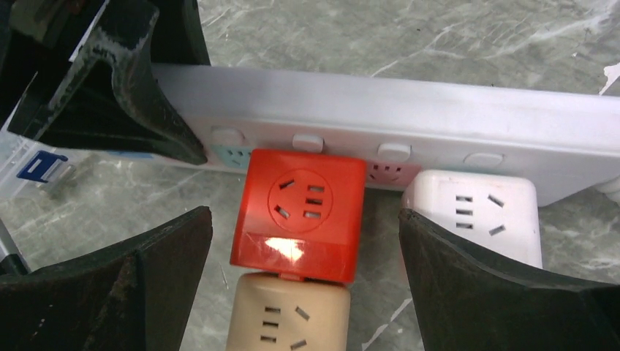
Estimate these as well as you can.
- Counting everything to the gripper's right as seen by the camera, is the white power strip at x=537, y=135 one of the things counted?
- yes
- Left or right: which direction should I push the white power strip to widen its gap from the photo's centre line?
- right
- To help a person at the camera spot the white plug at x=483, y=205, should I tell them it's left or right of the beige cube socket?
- right
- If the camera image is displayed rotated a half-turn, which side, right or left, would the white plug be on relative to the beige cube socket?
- left
